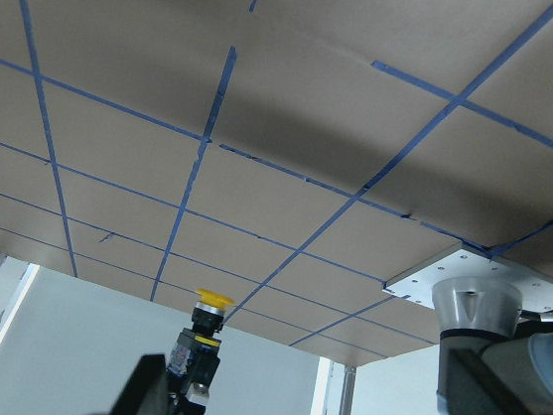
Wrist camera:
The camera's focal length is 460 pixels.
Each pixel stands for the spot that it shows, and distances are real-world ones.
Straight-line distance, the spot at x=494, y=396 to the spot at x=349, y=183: 562 millimeters.
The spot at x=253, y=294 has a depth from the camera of 1188 millimeters.
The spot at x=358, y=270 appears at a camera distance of 920 millimeters.
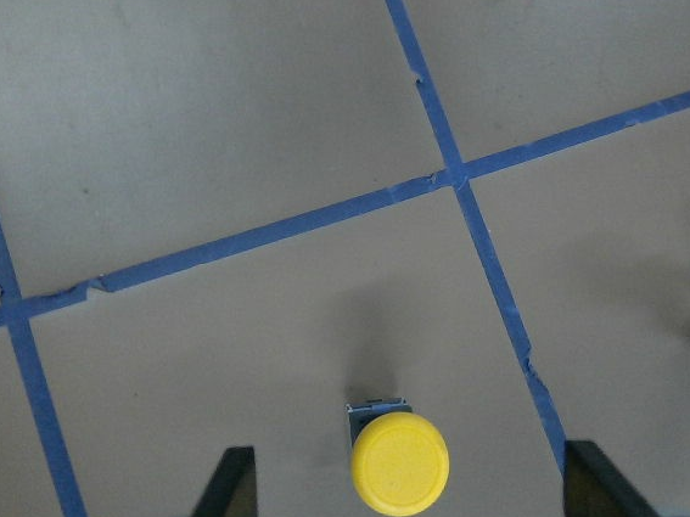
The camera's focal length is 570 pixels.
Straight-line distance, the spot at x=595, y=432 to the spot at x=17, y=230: 319 millimeters.
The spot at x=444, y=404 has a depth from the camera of 296 millimeters.
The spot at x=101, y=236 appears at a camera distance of 295 millimeters.
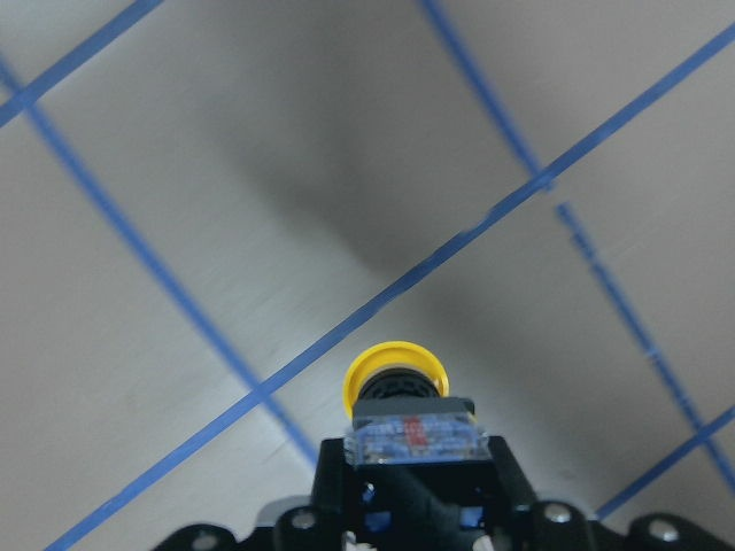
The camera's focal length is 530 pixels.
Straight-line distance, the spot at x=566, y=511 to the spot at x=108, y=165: 332 millimeters.
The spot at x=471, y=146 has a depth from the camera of 363 millimeters.
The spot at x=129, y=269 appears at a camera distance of 350 millimeters.
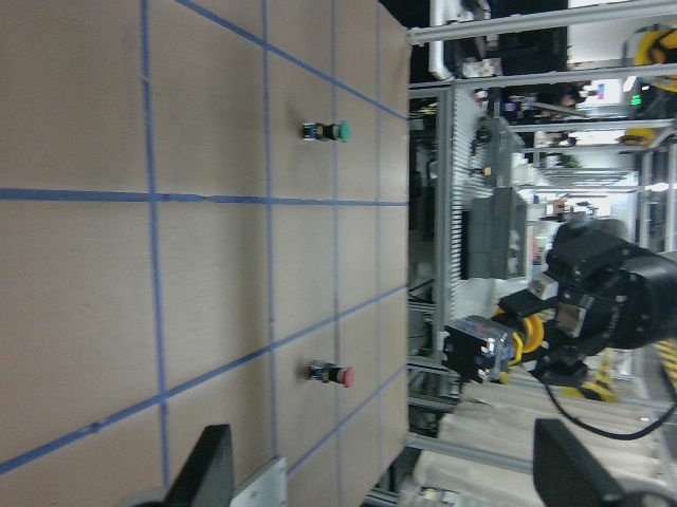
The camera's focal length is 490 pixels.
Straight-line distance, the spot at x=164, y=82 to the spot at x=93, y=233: 200 millimeters.
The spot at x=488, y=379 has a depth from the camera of 418 millimeters.
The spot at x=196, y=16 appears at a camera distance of 614 millimeters.
